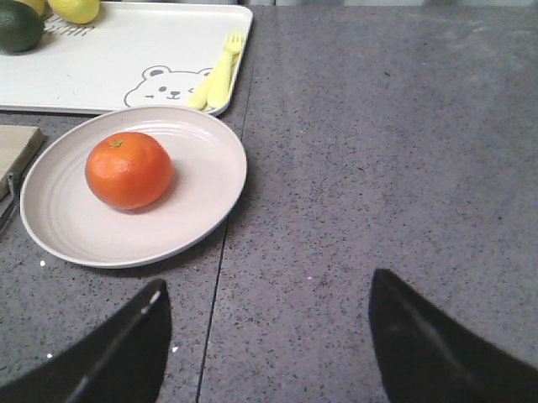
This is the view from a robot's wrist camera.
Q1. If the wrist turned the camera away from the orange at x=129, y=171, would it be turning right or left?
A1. right

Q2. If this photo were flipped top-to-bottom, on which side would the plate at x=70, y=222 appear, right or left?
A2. left

